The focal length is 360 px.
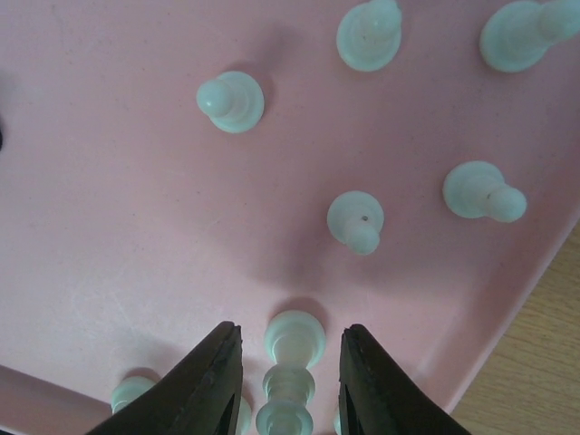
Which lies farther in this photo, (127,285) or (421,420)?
(127,285)

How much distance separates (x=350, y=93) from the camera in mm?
95

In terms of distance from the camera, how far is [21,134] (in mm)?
104

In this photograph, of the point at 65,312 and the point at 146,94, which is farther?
the point at 65,312

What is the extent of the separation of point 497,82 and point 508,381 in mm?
97

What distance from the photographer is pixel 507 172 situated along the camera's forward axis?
0.098 m

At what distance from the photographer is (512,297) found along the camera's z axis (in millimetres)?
98

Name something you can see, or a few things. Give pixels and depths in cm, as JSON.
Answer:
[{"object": "pink tray", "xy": [110, 227], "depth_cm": 11.1}]

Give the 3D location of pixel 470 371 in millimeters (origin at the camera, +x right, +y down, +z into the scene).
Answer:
(53, 45, 103)

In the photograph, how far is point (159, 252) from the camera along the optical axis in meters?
0.112

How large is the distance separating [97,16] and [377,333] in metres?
0.123

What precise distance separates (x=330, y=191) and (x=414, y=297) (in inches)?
1.69

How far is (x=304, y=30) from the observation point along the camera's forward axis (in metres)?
0.092

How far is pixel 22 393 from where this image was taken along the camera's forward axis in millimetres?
125

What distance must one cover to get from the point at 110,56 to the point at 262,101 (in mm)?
44

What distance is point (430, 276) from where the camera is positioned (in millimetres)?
108

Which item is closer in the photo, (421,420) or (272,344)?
(421,420)

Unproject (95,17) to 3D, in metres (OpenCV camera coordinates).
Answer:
(-0.052, -0.054, 0.094)
